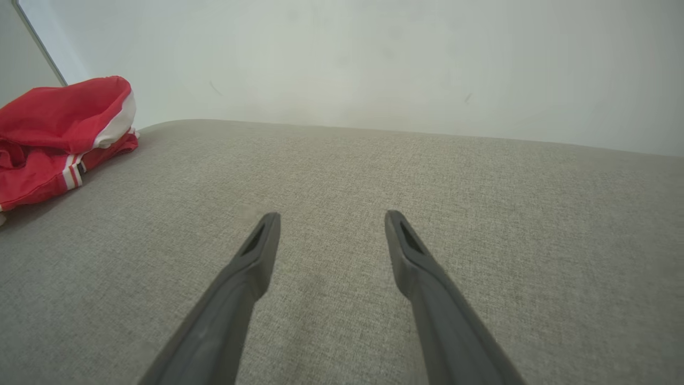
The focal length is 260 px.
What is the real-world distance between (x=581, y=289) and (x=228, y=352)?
0.160 metres

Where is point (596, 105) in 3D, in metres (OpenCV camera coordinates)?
(0.355, -0.119, 0.350)

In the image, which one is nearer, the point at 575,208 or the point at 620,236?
the point at 620,236

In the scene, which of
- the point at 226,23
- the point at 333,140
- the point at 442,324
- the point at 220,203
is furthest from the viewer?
the point at 226,23

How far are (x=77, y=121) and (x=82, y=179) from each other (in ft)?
0.226

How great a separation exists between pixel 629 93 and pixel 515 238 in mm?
361

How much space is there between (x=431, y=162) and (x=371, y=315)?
0.158 m

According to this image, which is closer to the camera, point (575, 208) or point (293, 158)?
point (575, 208)

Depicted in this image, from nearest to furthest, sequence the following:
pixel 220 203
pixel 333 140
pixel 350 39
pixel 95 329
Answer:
1. pixel 95 329
2. pixel 220 203
3. pixel 333 140
4. pixel 350 39

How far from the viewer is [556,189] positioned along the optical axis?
190 mm

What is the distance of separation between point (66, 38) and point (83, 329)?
1105 mm

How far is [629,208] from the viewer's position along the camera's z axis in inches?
6.49

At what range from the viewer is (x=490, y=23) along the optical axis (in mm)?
351

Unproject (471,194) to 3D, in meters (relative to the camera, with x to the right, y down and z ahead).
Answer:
(0.096, 0.003, 0.194)

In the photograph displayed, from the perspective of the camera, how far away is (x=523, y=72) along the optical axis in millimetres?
366

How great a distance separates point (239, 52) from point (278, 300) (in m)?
0.560

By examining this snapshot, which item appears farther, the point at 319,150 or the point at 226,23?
the point at 226,23

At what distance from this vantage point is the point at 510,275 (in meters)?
0.137

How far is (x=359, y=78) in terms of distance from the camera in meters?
0.472

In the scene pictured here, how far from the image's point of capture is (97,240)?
0.204 m

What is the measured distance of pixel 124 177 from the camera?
28.3cm

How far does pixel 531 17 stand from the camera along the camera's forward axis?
32.9 centimetres

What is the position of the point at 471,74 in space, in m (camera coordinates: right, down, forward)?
(0.198, -0.177, 0.395)
